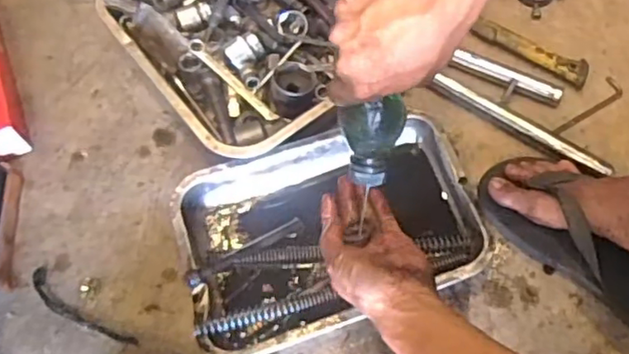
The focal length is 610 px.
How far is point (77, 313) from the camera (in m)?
0.63
